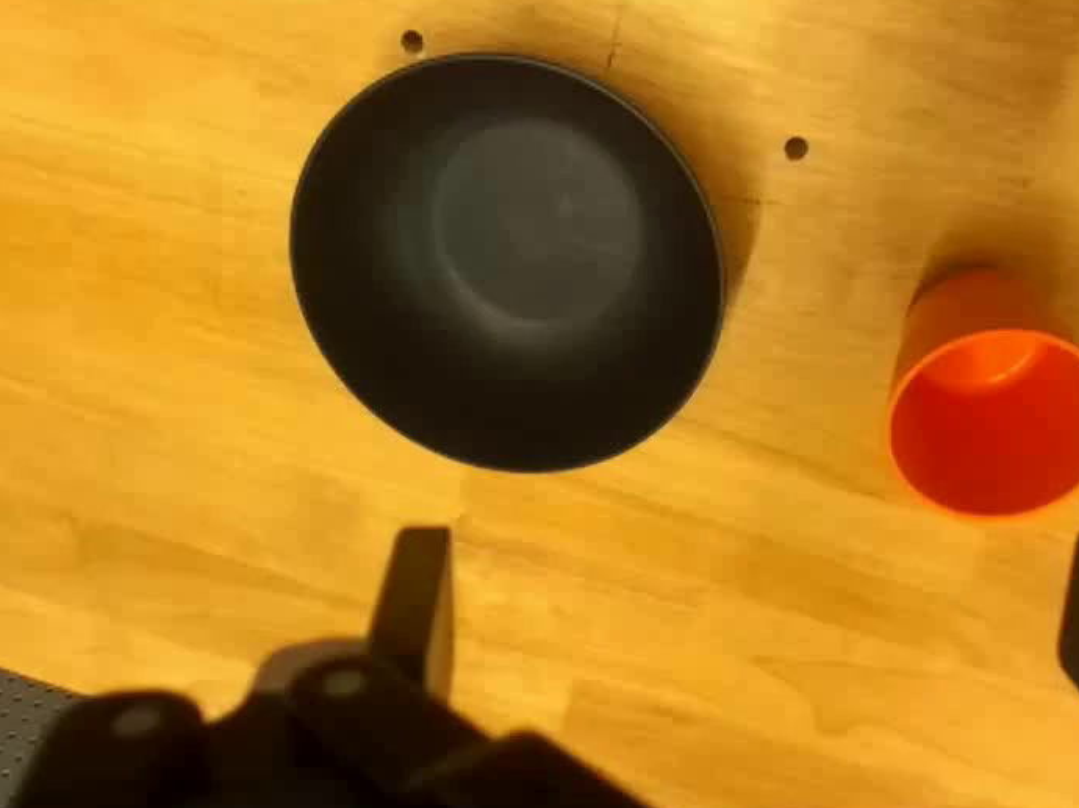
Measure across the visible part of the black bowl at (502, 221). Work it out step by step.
True span ~ 17.6 cm
Edges: (293, 263), (721, 263)
Apparent span = 721 - 293 = 428 px
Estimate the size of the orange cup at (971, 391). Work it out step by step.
True span ~ 8.9 cm
Edges: (907, 320), (1065, 495)
Apparent span = sqrt((1065 - 907)**2 + (495 - 320)**2) = 236 px
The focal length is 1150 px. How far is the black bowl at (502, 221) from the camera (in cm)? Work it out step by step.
Depth = focal length * true span / apparent span = 1150 * 17.6 / 428 = 47.3 cm
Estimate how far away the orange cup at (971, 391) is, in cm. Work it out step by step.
Depth = focal length * true span / apparent span = 1150 * 8.9 / 236 = 43.4 cm
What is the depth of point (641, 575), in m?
0.586
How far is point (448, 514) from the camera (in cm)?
59.5
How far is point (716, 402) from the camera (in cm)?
52.5
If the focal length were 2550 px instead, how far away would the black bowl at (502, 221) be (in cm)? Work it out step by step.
Depth = focal length * true span / apparent span = 2550 * 17.6 / 428 = 104.9 cm
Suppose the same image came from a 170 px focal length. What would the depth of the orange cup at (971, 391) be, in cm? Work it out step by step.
Depth = focal length * true span / apparent span = 170 * 8.9 / 236 = 6.4 cm
